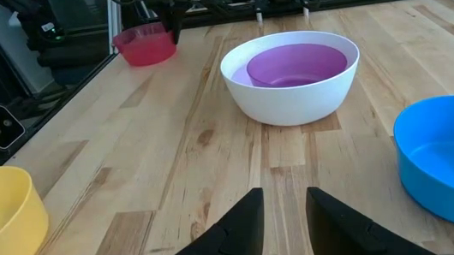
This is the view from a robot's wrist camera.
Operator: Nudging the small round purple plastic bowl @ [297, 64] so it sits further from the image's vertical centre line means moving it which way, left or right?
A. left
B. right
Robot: B.
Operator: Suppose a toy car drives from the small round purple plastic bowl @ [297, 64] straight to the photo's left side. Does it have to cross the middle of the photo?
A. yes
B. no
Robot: A.
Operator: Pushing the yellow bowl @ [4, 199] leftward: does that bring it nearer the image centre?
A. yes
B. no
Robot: B.
